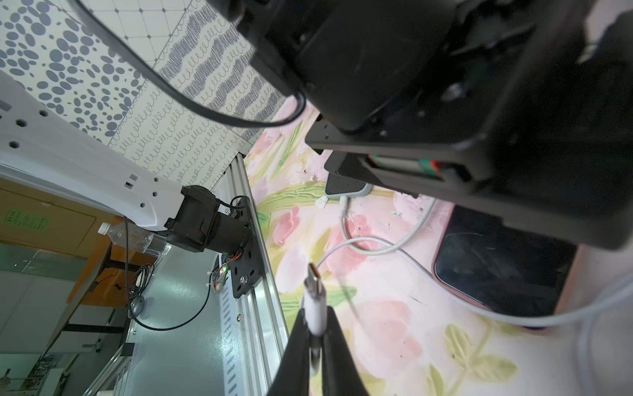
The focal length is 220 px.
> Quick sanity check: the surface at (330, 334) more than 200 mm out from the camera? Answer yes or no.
no
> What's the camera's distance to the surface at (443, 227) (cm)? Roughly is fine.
approx. 20 cm
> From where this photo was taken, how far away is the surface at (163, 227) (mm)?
approx. 316 mm
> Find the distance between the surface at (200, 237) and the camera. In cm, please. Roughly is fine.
approx. 35 cm
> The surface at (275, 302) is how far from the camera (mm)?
approx. 311 mm
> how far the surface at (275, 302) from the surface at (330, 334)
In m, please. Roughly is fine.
approx. 0.26 m
